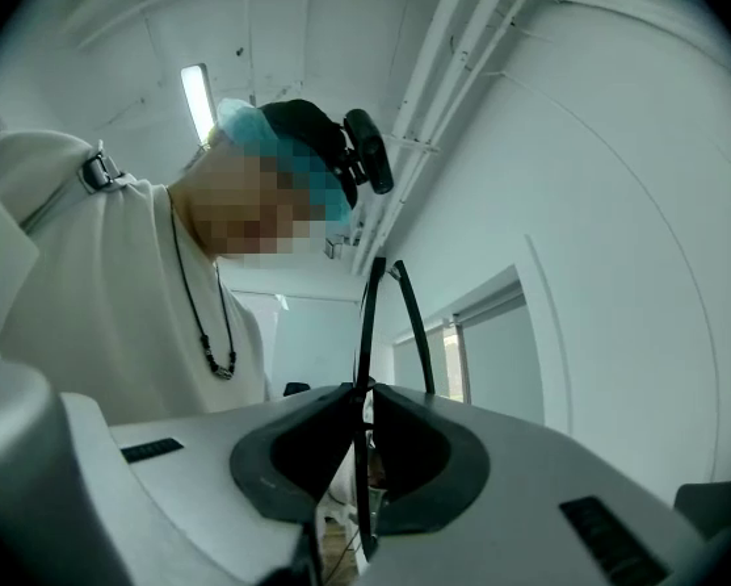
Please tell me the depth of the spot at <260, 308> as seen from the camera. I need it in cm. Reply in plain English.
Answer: 262 centimeters from the camera.
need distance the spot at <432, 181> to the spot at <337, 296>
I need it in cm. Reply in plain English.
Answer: Close to 195 centimeters.
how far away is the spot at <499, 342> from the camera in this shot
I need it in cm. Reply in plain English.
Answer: 104 centimeters or so.
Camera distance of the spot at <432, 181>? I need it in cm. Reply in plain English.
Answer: It's roughly 158 centimeters from the lens.
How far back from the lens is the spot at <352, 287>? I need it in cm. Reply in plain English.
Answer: I'd estimate 297 centimeters.
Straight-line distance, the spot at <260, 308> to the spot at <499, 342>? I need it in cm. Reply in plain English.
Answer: Around 279 centimeters.
